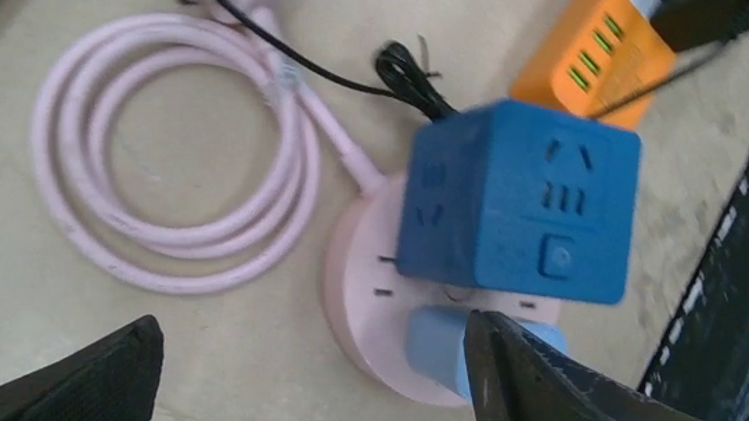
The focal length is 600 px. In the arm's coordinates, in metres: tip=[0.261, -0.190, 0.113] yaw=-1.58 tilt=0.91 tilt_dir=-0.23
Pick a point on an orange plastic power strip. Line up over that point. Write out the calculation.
Orange plastic power strip: pixel (601, 57)
Going straight down, the gripper lands at: (265, 292)
Offset right in the picture ≈ 0.142 m
Offset up in the picture ≈ 0.103 m
Picture right, in the arm's axes = (cos(yaw), sin(yaw)) = (cos(-1.58), sin(-1.58)) = (-0.009, -1.000)
Picture up, in the arm's axes = (-sin(yaw), cos(yaw)) = (1.000, -0.009)
Move = offset right · picture right + offset up · picture up = 0.142 · (-0.009, -1.000) + 0.103 · (1.000, -0.009) = (0.102, -0.143) m
Goal = tip + move = (0.261, -0.190) + (0.102, -0.143) = (0.363, -0.333) m
Distance to move = √(0.102² + (-0.143)²) = 0.176 m
Lined up to begin with (within 0.02 m)? 0.176 ≥ 0.02, so no
